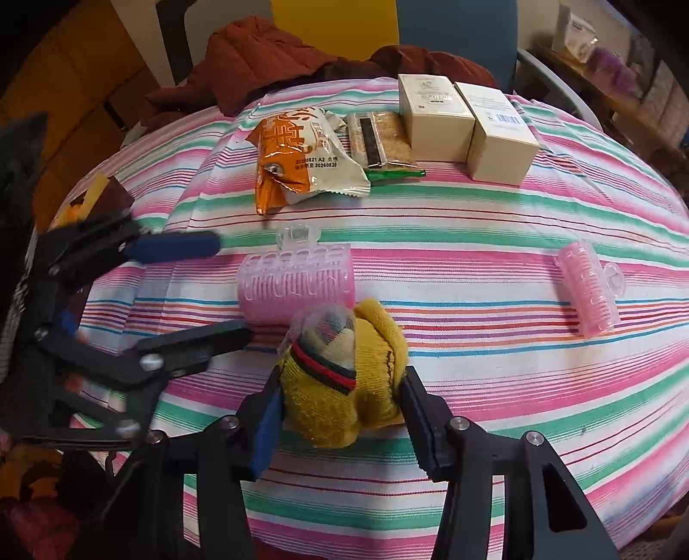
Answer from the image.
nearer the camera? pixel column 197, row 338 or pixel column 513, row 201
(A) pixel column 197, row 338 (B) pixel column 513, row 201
(A)
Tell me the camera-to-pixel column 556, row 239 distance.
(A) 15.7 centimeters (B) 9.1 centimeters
(A)
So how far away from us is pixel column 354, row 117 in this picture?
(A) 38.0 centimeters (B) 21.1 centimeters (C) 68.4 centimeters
(B)
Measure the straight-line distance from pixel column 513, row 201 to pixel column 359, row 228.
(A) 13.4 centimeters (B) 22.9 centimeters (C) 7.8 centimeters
(A)
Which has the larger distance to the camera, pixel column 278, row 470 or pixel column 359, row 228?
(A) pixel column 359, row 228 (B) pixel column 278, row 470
(A)
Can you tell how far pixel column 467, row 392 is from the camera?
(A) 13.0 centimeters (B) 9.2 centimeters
(A)
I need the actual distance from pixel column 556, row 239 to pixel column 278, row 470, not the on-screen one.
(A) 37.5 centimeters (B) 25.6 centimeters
(B)
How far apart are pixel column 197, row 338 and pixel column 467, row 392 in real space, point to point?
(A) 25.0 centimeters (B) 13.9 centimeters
(B)
